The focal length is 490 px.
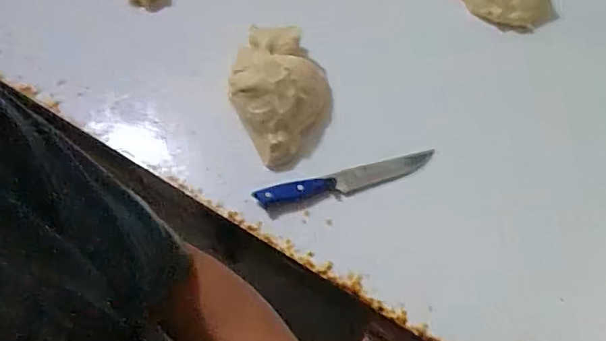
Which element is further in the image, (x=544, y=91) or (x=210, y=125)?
(x=544, y=91)

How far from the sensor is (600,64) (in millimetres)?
817

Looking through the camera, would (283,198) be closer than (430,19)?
Yes

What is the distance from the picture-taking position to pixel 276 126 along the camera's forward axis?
0.67 metres

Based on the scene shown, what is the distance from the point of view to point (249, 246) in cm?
67.1

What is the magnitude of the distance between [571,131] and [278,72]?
0.54m

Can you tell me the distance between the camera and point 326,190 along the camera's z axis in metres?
0.68

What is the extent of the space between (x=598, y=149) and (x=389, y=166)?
1.400ft

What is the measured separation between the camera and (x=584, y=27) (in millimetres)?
815

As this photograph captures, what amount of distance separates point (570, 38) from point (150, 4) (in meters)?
0.70

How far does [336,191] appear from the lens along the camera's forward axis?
677 mm

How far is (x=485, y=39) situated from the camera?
0.82 metres

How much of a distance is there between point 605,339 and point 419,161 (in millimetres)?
318

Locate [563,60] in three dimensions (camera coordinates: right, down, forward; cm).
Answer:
(43.4, -18.3, 81.9)

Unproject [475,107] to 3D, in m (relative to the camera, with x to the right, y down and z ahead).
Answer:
(0.310, -0.113, 0.885)

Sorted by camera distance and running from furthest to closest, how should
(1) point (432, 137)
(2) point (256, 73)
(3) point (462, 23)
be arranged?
(1) point (432, 137), (3) point (462, 23), (2) point (256, 73)

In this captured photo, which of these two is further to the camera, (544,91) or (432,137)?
(432,137)

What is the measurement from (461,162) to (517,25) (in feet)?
0.88

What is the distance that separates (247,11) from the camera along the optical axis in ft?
3.11

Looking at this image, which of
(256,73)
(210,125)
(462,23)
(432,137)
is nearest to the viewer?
(256,73)

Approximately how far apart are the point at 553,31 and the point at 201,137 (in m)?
0.59

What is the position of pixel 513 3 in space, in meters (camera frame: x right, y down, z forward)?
(0.334, -0.265, 0.781)

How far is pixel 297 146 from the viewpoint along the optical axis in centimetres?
70.0
